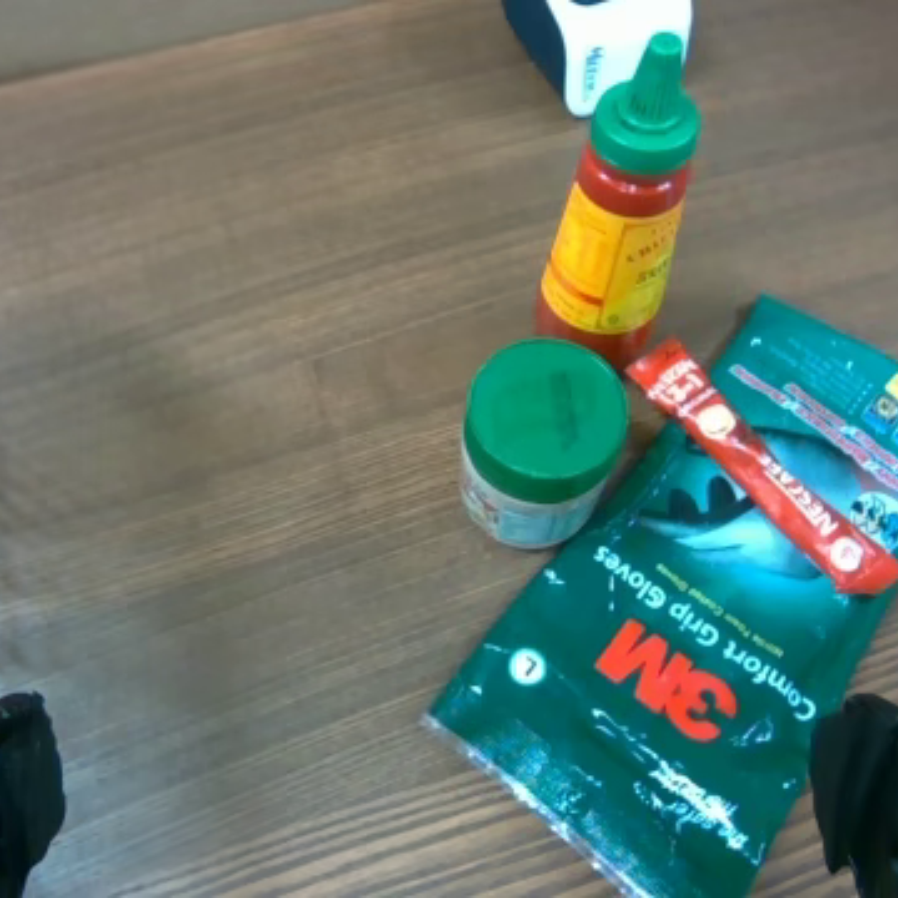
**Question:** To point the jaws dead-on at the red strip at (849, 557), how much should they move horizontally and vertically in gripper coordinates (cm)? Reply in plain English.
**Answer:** Aligning the claw with the red strip at (849, 557) in the gripper's own frame takes 18.4 centimetres right and 13.4 centimetres down.

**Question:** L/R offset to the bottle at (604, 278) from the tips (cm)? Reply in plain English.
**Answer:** Measured sideways from the fingers, the position of the bottle at (604, 278) is 6.9 centimetres right.

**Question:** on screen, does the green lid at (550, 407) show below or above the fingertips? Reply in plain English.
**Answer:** In the frame, the green lid at (550, 407) is above the fingertips.

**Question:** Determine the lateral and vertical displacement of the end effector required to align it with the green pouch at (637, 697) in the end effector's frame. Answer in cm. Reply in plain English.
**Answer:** The sideways and vertical offset from the gripper's axis to the green pouch at (637, 697) is 8.0 centimetres right and 17.2 centimetres down.

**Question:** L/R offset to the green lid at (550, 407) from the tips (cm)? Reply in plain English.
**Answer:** Measured sideways from the fingers, the position of the green lid at (550, 407) is 4.1 centimetres right.

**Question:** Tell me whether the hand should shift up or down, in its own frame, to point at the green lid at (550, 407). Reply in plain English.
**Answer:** In the gripper's own frame, pointing straight at the green lid at (550, 407) requires the gripper to move down.

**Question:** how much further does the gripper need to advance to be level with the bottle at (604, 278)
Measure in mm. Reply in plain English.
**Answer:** The forward distance from the fingertips along the tool axis to the bottle at (604, 278) is 284 millimetres.

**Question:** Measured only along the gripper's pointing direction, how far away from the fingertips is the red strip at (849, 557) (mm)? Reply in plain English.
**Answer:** Projected onto the approach axis, the distance from the fingertips to the red strip at (849, 557) comes to 240 millimetres.

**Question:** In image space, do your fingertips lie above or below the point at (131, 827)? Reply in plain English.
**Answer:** In the frame, the fingertips are above the point at (131, 827).

